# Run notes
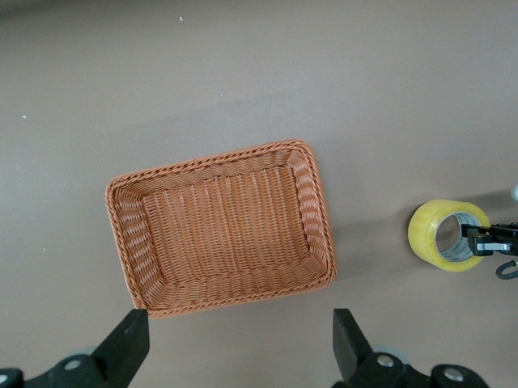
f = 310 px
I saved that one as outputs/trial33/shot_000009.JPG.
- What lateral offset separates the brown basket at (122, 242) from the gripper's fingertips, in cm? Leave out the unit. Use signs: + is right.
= -21.6
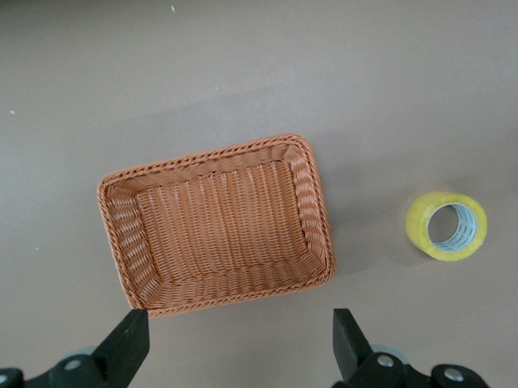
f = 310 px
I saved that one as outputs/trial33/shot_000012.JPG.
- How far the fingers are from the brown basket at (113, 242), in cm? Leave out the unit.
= 39.9
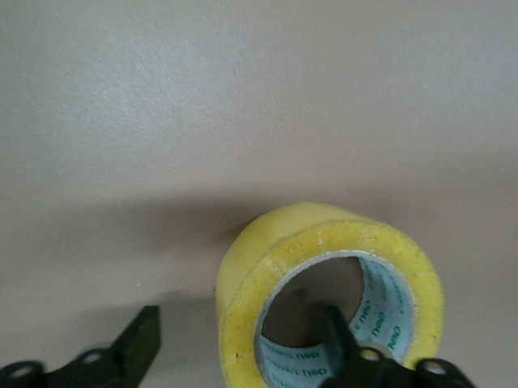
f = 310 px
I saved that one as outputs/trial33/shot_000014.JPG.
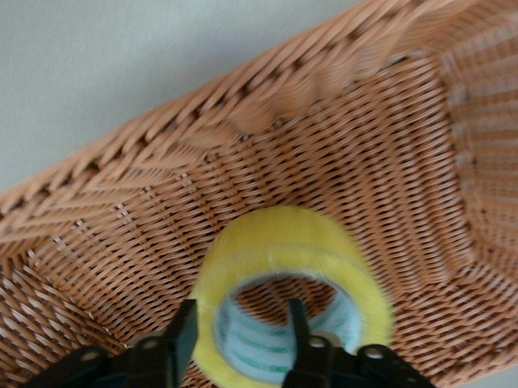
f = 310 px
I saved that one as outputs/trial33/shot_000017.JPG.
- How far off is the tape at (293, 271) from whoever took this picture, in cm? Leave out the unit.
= 15.5
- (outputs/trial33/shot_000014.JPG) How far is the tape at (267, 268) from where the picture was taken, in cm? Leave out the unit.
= 12.8
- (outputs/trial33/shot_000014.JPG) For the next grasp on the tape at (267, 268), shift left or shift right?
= right
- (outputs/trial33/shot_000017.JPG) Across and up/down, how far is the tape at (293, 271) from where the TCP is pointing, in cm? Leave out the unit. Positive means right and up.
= (2.6, 2.6)
